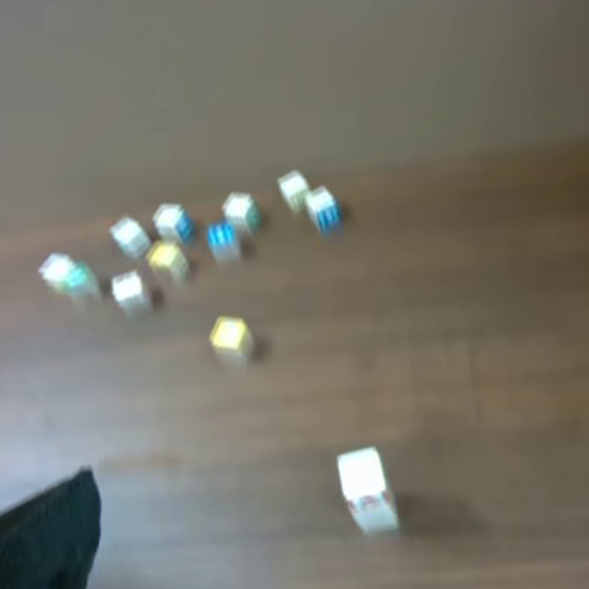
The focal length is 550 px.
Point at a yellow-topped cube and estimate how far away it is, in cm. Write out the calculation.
Location: (232, 341)
Opposite edges: (210, 339), (252, 339)
Size in the image = 252 - 210 = 42 px
Actual size ~ 4.3 cm
Distance from the camera = focal length * actual size / size in the image = 550 * 4.3 / 42 = 56.3 cm
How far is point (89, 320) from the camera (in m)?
0.658
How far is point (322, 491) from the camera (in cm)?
48.7
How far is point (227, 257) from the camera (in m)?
0.688
